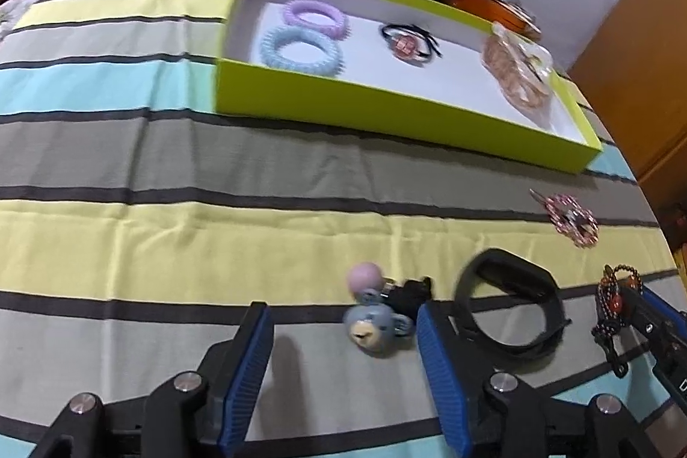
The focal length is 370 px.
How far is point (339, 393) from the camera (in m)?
0.127
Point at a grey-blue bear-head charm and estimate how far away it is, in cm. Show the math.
Position in the image: (373, 326)
Edge pixels: (360, 347), (390, 308)
Span in pixels = √((390 - 360)² + (347 - 308)²) = 49 px
Real span ≈ 1.9 cm
Depth = focal length · real span / span in pixels = 370 · 1.9 / 49 = 14.3 cm
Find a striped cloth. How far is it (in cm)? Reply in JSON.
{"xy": [93, 228], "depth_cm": 12.9}
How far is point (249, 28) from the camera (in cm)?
22.8
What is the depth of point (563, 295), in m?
0.185
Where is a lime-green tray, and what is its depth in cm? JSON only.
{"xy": [246, 87], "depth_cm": 16.8}
